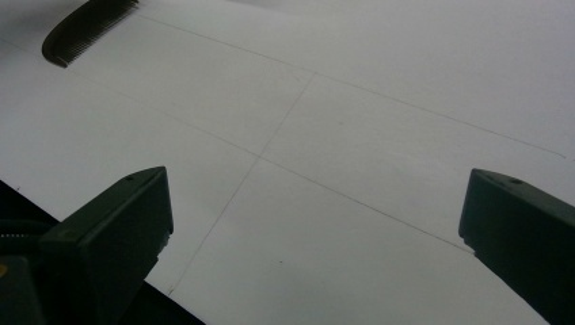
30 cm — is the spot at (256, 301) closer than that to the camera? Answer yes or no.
Yes

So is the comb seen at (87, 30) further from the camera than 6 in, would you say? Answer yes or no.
Yes

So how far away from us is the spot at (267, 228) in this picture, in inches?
Roughly 7.7 in

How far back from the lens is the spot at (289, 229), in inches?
Roughly 7.6 in

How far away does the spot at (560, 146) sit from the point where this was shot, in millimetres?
Roughly 204 mm

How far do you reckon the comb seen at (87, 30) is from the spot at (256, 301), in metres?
Roughly 0.326 m

